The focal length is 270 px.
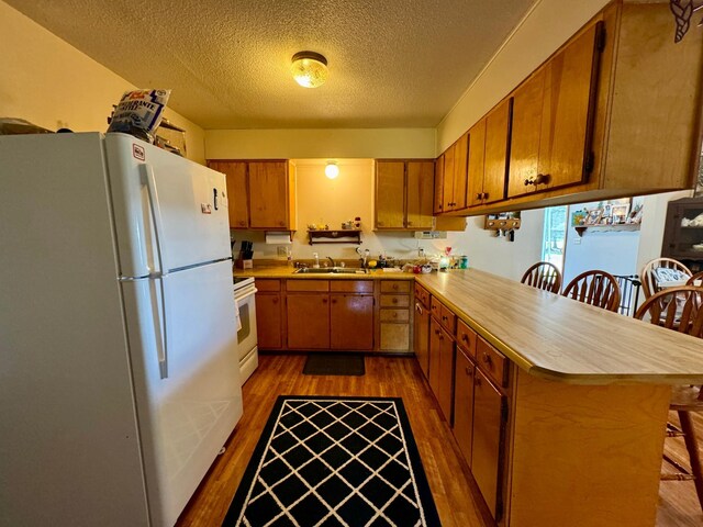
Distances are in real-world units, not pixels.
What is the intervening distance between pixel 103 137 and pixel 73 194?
0.24 meters

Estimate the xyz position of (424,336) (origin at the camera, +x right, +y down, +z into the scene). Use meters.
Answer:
(0.65, 0.65, 2.42)

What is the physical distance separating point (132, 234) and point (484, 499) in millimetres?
1935

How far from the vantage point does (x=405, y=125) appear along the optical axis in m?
3.15

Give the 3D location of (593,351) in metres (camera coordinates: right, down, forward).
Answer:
(0.94, 0.34, 1.05)

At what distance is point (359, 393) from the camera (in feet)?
7.66

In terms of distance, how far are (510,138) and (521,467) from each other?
5.61ft

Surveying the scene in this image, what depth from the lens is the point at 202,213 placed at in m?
1.47

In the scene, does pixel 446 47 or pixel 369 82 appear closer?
pixel 446 47

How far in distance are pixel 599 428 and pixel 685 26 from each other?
1.47 meters

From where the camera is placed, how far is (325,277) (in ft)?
9.59

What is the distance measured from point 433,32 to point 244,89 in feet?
5.13

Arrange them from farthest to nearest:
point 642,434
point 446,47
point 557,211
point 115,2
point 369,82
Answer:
point 557,211 > point 369,82 > point 446,47 > point 115,2 > point 642,434

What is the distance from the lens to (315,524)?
1285mm

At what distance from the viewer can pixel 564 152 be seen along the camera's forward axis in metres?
1.23

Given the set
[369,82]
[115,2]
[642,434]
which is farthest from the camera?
[369,82]

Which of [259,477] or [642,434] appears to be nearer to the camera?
[642,434]

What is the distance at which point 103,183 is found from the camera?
1014mm

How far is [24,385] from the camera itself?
3.62 ft

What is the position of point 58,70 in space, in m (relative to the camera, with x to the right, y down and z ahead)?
(-1.84, -1.21, 1.71)

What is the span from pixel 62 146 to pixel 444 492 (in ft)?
7.60

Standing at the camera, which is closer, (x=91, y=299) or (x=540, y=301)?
(x=91, y=299)

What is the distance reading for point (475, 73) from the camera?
2.08m
